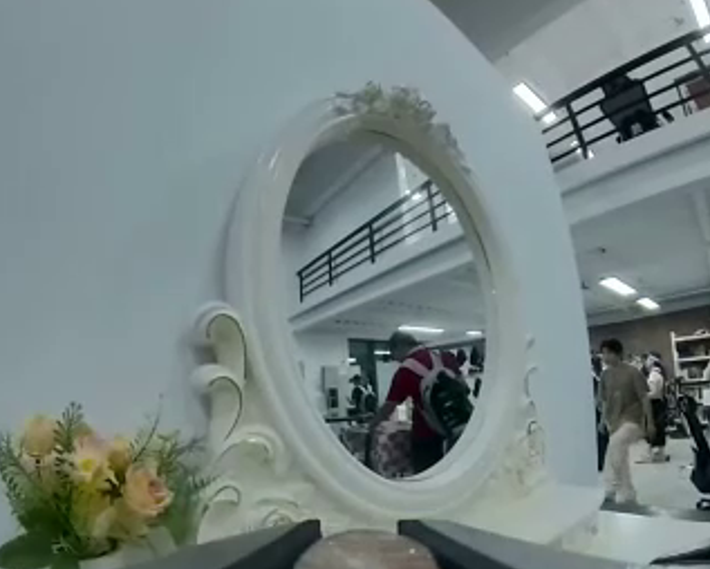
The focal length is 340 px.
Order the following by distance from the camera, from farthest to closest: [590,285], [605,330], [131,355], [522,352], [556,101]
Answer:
1. [605,330]
2. [590,285]
3. [556,101]
4. [522,352]
5. [131,355]

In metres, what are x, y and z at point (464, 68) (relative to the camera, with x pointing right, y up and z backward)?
(0.308, 0.632, -0.912)

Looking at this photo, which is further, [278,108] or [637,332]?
[637,332]

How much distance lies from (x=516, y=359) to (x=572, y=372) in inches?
13.78

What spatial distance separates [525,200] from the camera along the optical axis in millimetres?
862

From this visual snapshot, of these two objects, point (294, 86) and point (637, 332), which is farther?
point (637, 332)

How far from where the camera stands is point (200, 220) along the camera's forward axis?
373 millimetres

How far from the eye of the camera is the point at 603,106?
2.695 metres

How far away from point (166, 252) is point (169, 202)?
6.0 cm

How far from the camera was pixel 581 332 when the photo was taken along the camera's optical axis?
2.950 ft

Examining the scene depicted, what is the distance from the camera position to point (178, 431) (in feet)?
0.947

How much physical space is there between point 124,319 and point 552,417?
2.655 feet

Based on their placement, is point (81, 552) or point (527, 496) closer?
point (81, 552)

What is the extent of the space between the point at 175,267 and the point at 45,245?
0.138 m

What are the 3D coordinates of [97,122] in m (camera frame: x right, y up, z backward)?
(-0.294, 0.205, -0.336)

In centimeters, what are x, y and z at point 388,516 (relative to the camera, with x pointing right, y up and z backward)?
(4.3, -28.2, -34.9)

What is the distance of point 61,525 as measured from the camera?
0.150 m

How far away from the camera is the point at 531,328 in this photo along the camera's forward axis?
0.695 metres

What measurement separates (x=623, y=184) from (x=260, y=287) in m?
3.169

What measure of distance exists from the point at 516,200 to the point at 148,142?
2.590ft

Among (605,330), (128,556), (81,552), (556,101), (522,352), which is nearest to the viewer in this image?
(81,552)

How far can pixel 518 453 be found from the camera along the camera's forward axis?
53.0 cm

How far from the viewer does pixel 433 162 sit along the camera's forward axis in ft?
2.096
